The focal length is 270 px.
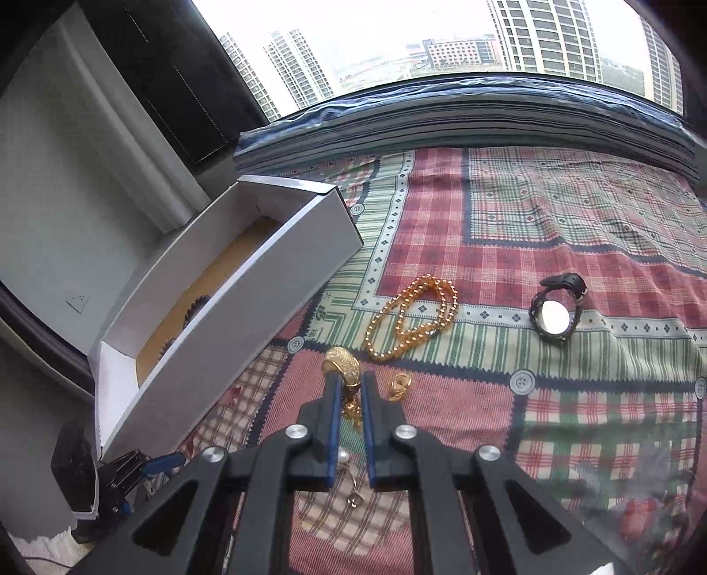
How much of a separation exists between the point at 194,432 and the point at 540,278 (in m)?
0.462

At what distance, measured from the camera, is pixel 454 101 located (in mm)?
367

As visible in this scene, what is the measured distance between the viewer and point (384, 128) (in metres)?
0.465

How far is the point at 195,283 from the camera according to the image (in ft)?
1.659

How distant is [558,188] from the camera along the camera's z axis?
283 mm

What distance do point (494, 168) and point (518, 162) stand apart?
0.053 m

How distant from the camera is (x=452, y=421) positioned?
0.202 metres

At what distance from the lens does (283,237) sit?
0.282 meters

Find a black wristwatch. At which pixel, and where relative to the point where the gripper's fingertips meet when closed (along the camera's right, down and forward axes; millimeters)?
(556, 314), offset (195, -28, 74)

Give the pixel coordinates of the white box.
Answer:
[230,310]

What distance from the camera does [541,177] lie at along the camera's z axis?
11.92 inches

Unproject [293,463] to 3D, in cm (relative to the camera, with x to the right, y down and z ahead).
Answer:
(-1.6, 4.4, 6.6)

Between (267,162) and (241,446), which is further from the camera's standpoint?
(267,162)

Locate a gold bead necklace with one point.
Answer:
(411, 316)

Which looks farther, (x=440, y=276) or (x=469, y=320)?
(x=440, y=276)

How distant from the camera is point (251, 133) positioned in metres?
0.642

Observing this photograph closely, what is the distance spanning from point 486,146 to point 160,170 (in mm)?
974

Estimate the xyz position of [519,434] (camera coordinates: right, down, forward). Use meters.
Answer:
(0.137, 0.104, 0.170)

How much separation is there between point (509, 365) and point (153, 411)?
388 mm

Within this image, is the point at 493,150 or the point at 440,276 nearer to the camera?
the point at 440,276
